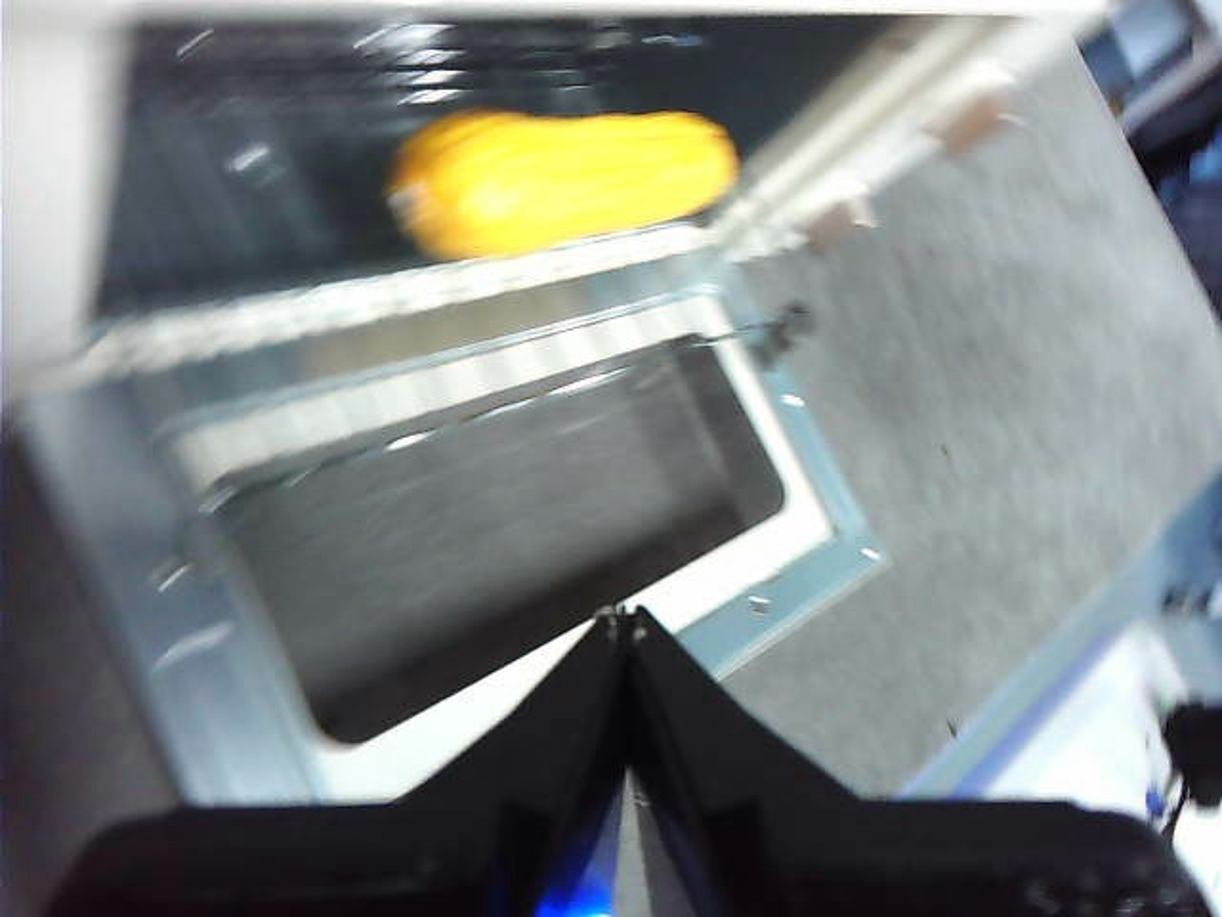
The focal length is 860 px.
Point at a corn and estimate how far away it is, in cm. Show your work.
Location: (564, 176)
Endpoints: (563, 117), (563, 243)
Size in the image = 243 - 117 = 126 px
Actual size: about 4.0 cm
Distance = focal length * actual size / size in the image = 860 * 4.0 / 126 = 27.3 cm
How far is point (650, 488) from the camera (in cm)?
39.3
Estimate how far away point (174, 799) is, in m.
0.258
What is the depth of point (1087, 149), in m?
0.789
